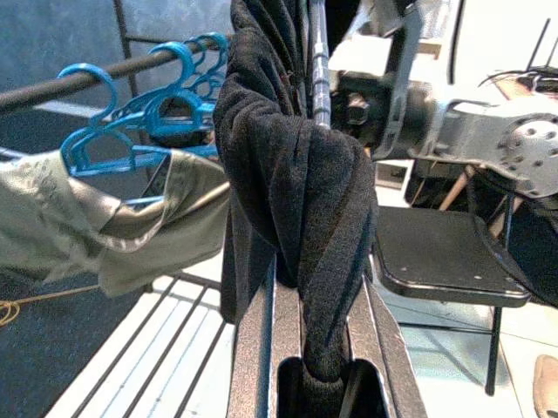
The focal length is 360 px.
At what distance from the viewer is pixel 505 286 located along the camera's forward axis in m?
0.773

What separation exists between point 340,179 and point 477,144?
0.789 feet

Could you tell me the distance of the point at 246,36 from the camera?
5.31 inches

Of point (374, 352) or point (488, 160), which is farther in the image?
point (488, 160)

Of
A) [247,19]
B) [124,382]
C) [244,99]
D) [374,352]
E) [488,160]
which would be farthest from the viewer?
[124,382]

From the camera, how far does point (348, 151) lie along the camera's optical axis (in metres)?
0.076

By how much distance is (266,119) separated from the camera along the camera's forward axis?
81mm

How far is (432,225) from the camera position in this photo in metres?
0.956

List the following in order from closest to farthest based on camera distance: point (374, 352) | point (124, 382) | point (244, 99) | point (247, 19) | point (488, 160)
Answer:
1. point (374, 352)
2. point (244, 99)
3. point (247, 19)
4. point (488, 160)
5. point (124, 382)

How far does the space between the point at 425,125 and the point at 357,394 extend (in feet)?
0.775

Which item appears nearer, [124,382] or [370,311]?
[370,311]

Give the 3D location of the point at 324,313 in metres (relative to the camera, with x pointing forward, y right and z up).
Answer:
(0.066, 0.008, -0.020)

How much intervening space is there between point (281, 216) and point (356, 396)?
0.037 metres

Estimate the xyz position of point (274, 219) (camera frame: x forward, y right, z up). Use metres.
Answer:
(0.077, -0.001, -0.002)

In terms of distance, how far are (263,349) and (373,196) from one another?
38mm

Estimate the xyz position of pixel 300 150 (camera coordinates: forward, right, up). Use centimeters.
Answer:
(7.5, 0.4, 1.2)

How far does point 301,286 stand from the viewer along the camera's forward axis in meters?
0.072

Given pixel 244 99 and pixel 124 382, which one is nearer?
pixel 244 99

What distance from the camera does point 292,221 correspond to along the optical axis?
73 millimetres

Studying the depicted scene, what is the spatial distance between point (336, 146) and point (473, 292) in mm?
823

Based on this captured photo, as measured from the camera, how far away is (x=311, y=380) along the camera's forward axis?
64mm

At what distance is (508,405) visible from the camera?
0.897 metres
